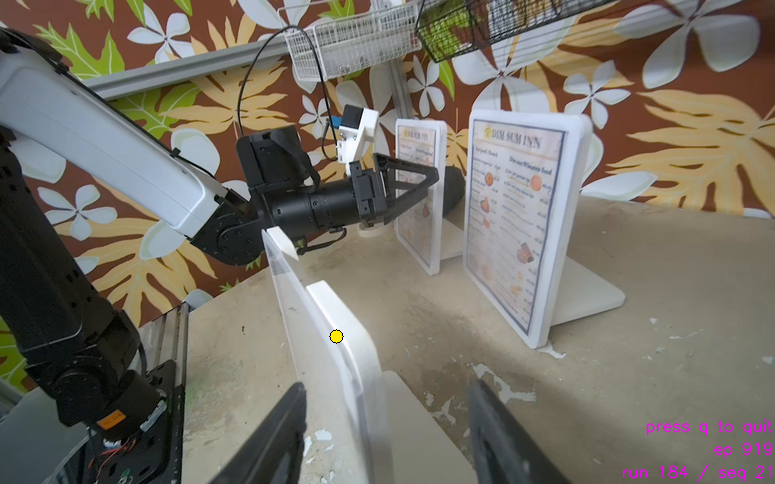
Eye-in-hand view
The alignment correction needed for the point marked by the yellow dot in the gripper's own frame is 18 millimetres to the left and 17 millimetres up.
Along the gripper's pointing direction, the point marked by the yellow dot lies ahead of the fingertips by 10 millimetres.
